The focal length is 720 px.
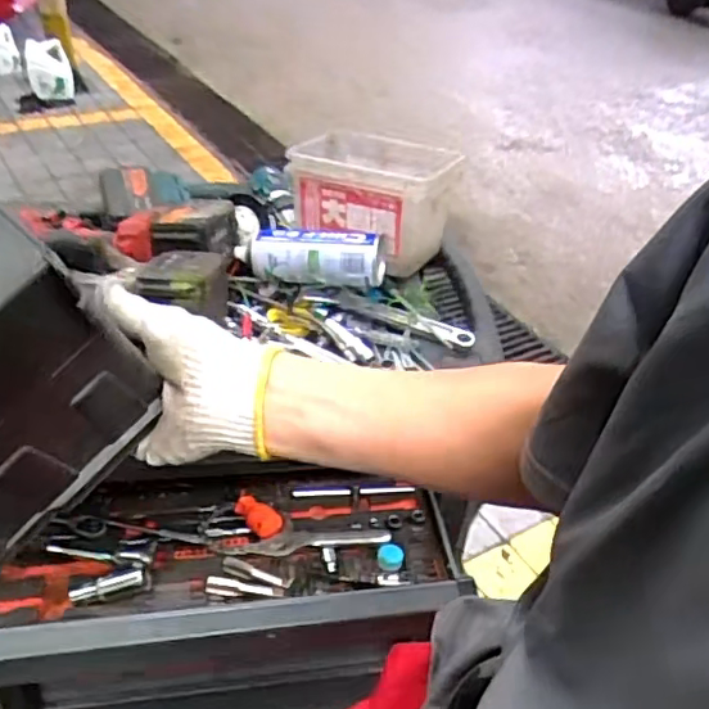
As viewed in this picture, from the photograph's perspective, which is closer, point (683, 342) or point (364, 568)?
point (683, 342)

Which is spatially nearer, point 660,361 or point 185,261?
point 660,361

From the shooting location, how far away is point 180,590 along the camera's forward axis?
0.78 meters

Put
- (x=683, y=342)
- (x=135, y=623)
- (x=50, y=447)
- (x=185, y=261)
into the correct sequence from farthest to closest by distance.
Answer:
(x=185, y=261) > (x=135, y=623) > (x=50, y=447) > (x=683, y=342)

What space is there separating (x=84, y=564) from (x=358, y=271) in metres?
0.46

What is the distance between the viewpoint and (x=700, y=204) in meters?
0.28

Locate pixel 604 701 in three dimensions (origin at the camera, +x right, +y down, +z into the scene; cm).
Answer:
(11.9, 16.6, 33.1)

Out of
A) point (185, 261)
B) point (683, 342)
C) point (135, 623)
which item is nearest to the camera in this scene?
point (683, 342)

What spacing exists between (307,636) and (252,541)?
0.14 m

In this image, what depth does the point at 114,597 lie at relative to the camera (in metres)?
0.76

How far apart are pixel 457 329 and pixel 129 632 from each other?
1.622ft

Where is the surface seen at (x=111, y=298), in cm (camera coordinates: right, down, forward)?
(-16.8, -3.8, 50.9)

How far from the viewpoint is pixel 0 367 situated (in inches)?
13.82

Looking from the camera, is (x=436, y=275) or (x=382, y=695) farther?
(x=436, y=275)

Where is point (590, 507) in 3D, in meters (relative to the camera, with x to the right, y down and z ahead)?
(0.111, 0.072, 0.331)

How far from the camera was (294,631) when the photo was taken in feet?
2.38

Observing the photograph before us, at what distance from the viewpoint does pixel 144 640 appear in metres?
0.70

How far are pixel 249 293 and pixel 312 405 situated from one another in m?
0.50

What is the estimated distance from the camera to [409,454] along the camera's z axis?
0.46 m

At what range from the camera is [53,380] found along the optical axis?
38.9 centimetres

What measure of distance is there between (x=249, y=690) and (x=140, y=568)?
0.50 m

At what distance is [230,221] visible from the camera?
35.65 inches

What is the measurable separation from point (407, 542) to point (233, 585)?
0.21 m
